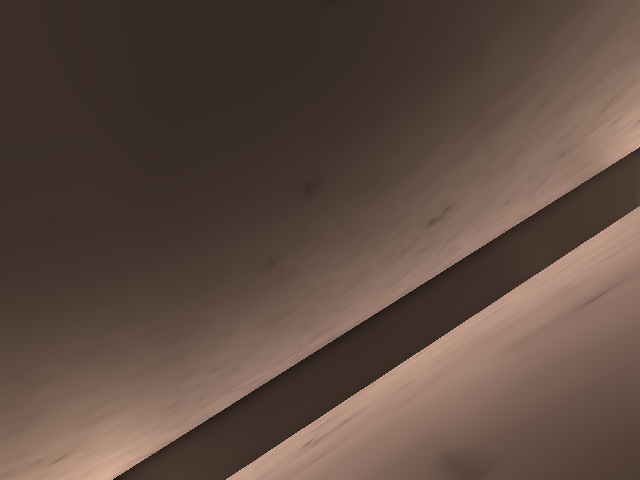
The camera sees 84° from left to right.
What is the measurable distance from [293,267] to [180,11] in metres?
0.15

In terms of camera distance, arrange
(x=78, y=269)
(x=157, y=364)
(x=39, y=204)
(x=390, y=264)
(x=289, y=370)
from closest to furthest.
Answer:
(x=39, y=204) → (x=78, y=269) → (x=157, y=364) → (x=390, y=264) → (x=289, y=370)

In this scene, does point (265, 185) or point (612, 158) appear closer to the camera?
point (265, 185)

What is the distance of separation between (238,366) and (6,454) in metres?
0.17

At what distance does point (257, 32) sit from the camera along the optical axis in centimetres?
7.6

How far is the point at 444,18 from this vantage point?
0.338ft

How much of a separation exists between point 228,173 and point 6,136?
0.05 metres

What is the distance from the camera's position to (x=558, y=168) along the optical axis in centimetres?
38.2

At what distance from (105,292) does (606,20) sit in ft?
0.78

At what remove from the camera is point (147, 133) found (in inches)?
3.22

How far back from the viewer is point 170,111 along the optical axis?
80 mm

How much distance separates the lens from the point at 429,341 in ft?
1.73

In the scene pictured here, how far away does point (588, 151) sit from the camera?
1.297 ft

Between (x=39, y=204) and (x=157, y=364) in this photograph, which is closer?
(x=39, y=204)

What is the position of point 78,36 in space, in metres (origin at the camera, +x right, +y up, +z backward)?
(-0.041, 0.035, -0.060)

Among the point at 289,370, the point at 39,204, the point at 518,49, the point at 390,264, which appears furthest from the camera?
the point at 289,370

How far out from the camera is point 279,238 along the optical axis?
0.530ft

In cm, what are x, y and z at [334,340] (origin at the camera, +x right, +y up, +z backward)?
(2.2, -15.4, -53.8)

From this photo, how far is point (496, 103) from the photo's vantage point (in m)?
0.17

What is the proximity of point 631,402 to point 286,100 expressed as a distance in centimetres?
9.3

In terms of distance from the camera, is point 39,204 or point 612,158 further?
point 612,158

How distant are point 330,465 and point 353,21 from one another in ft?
0.33

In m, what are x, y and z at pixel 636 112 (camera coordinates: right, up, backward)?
(0.325, 0.131, -0.362)
